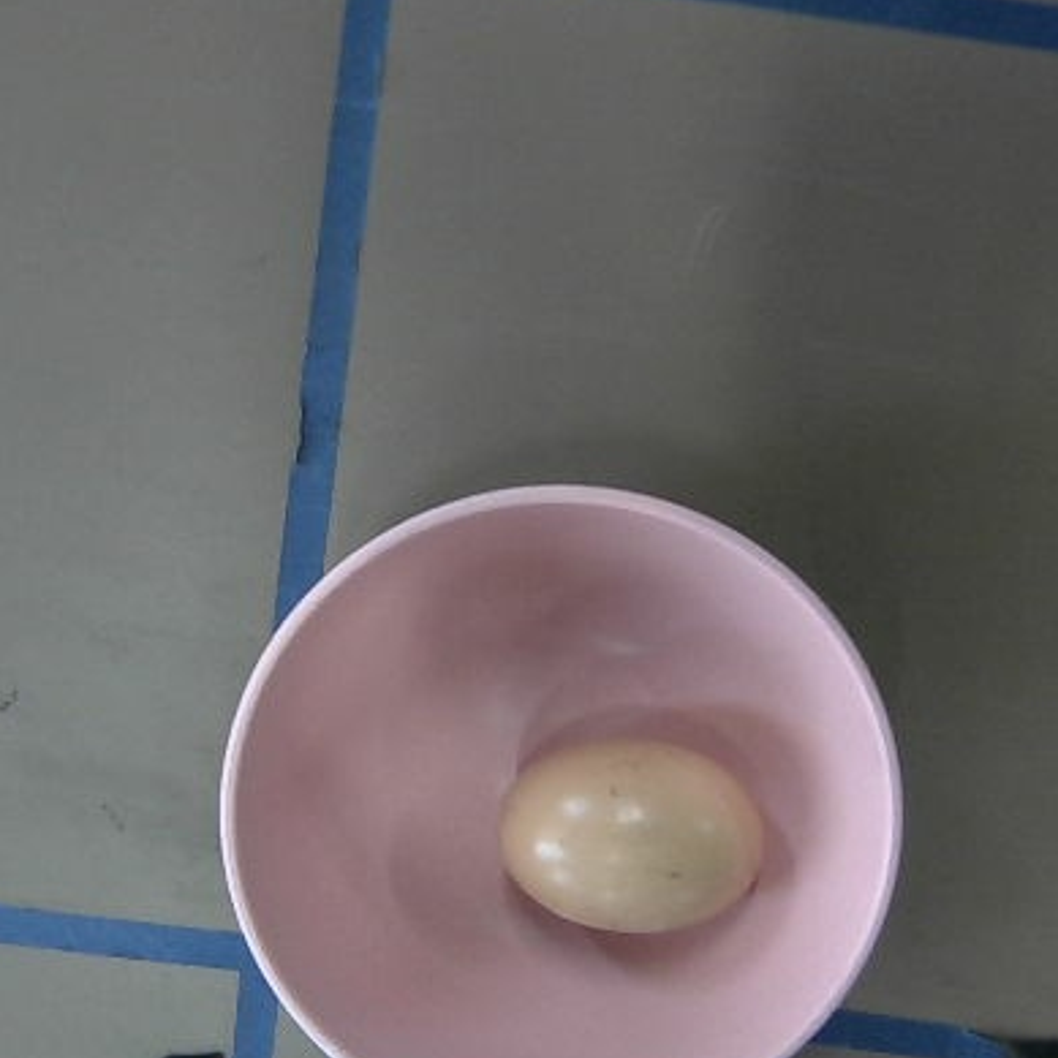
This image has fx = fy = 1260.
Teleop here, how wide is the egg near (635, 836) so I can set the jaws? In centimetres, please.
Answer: I'd estimate 5.8 centimetres.
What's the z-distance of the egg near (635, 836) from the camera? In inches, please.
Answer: Looks like 10.6 inches.
